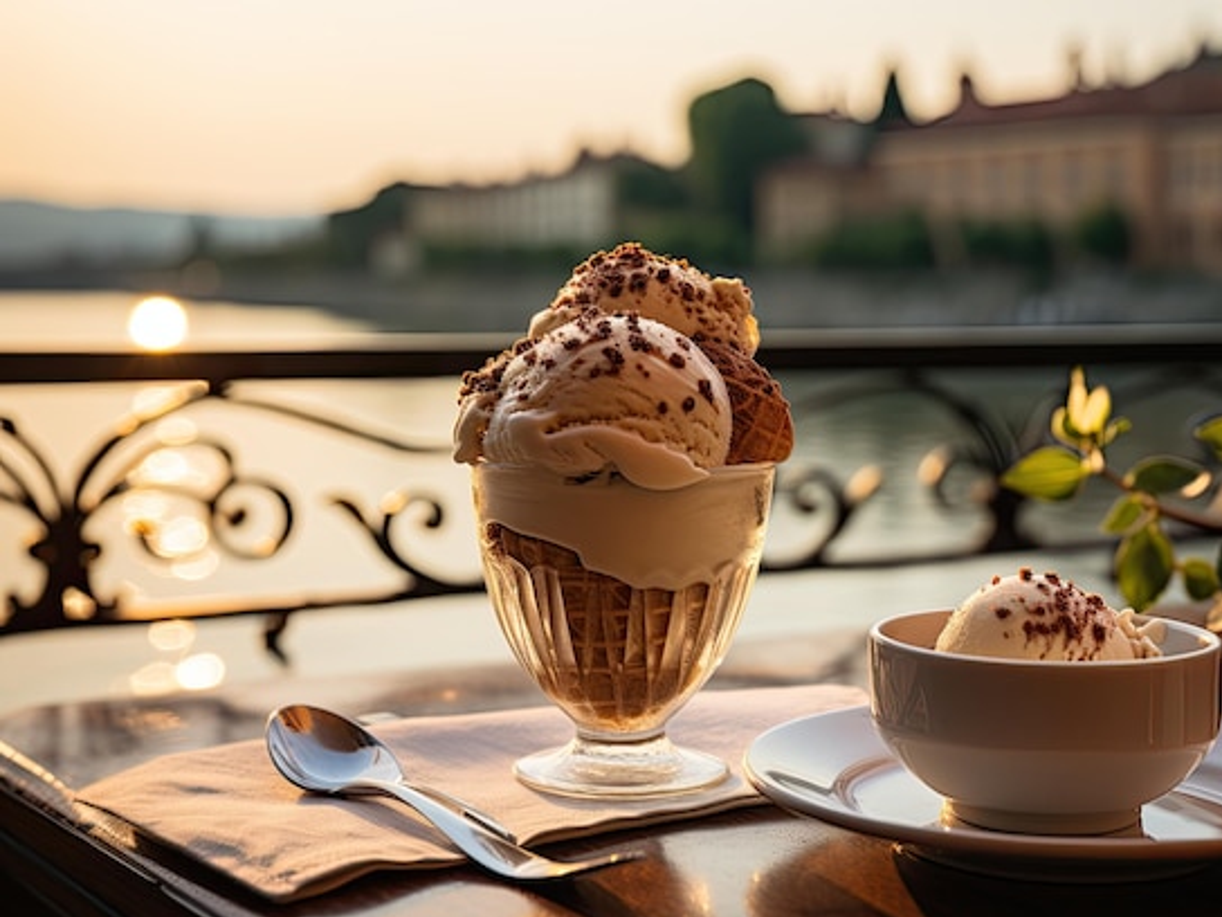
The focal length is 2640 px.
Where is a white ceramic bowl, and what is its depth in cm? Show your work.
Location: (1045, 724)
Opposite edges: (874, 715), (1216, 733)
Apparent size = √((1216 - 874)² + (733 - 715)²) = 342 px
Actual size ≈ 9.4 cm
Distance from the camera = focal length × actual size / apparent size = 2640 × 9.4 / 342 = 72.6 cm
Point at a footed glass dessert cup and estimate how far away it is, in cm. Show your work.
Location: (621, 612)
Opposite edges: (618, 796), (621, 477)
Apparent size = √((621 - 618)² + (796 - 477)²) = 319 px
Actual size ≈ 10.0 cm
Distance from the camera = focal length × actual size / apparent size = 2640 × 10.0 / 319 = 82.8 cm
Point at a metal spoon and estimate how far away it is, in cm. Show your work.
Location: (378, 769)
Opposite edges: (270, 724), (630, 859)
Apparent size = √((630 - 270)² + (859 - 724)²) = 384 px
Actual size ≈ 12.0 cm
Distance from the camera = focal length × actual size / apparent size = 2640 × 12.0 / 384 = 82.5 cm
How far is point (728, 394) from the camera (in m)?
0.843
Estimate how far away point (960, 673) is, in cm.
72.4
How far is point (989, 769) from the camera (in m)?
0.726
